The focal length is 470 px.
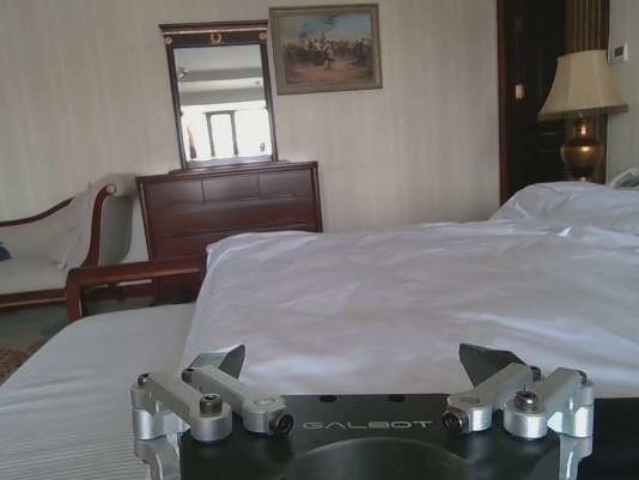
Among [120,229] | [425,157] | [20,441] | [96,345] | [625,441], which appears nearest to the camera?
[625,441]

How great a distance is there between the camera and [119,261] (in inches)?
124.55

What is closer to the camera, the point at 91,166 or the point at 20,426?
the point at 20,426

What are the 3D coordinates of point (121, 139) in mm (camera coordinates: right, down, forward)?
(-1395, -709, 3354)

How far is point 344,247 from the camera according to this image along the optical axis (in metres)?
1.333

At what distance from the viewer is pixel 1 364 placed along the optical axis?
2.380 m

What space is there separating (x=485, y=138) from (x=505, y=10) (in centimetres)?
94.9

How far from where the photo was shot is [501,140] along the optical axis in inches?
147.11

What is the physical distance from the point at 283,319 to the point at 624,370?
0.488 meters

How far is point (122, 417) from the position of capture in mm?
852

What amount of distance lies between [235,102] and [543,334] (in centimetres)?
312.0

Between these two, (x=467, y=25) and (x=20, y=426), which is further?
(x=467, y=25)

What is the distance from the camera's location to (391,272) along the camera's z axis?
1007 mm

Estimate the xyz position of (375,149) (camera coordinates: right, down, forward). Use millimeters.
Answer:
(431, -703, 3660)

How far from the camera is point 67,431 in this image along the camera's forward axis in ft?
2.677

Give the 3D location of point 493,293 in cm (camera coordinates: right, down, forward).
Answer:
(30.4, 9.4, 81.9)

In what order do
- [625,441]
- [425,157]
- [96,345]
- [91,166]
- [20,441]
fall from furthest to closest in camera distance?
[425,157] → [91,166] → [96,345] → [20,441] → [625,441]

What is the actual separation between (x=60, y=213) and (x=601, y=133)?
343.4 centimetres

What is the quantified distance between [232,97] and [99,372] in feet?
8.839

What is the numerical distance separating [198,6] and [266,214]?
1.556 m

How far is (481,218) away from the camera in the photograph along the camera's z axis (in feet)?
12.756

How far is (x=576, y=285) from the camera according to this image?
32.46 inches
